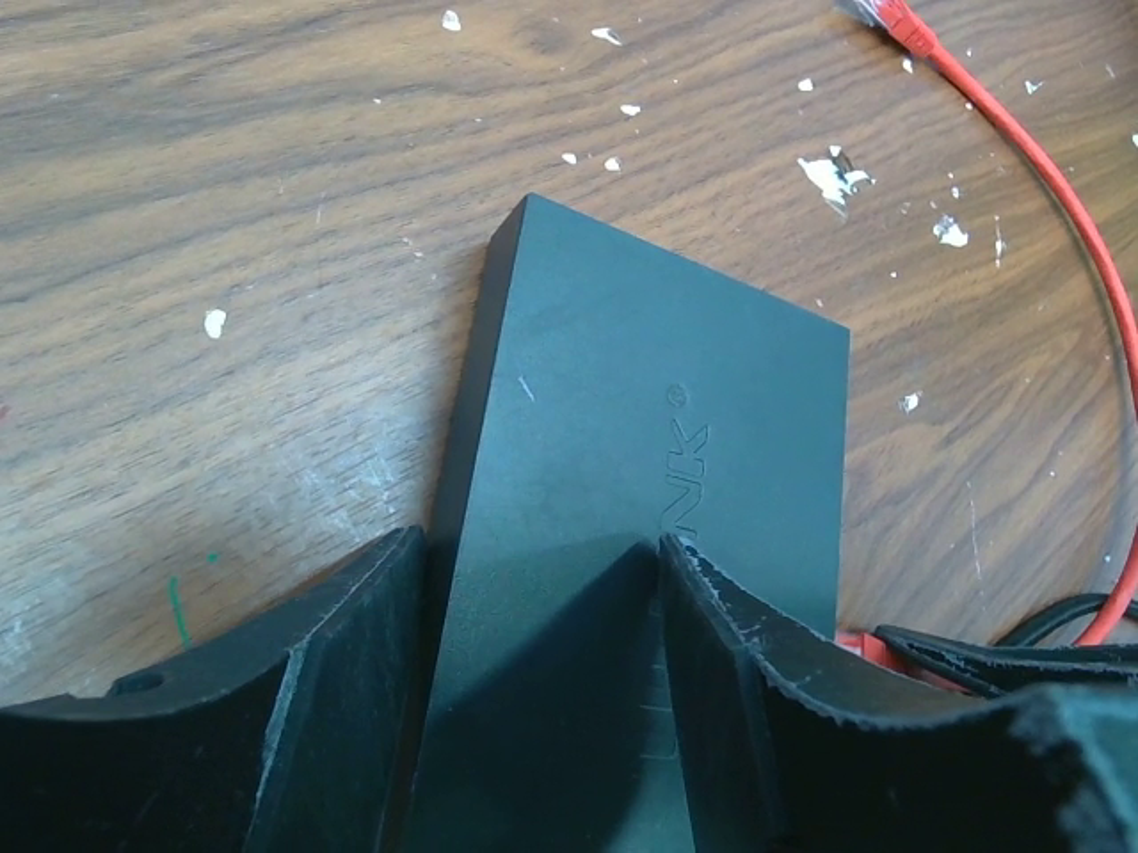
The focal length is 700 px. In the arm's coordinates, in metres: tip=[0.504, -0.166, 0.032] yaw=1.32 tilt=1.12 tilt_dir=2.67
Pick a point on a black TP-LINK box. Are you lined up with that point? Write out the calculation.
Black TP-LINK box: at (646, 398)
Spot straight below the gripper: (542, 546)
Error right in the image ≈ 0.020 m
Error up in the image ≈ 0.033 m
Image right, in the arm's axes = (cos(yaw), sin(yaw)) = (cos(1.32), sin(1.32)) = (0.248, 0.969)
Image up, in the arm's axes = (-sin(yaw), cos(yaw)) = (-0.969, 0.248)
Move = error right × image right + error up × image up = 0.020 × (0.248, 0.969) + 0.033 × (-0.969, 0.248) = (-0.027, 0.028) m
Target = tip + move = (0.504, -0.166) + (-0.027, 0.028) = (0.477, -0.138) m
Length of the move = √((-0.027)² + 0.028²) = 0.039 m
Lined up (within 0.02 m)? 0.039 ≥ 0.02, so no
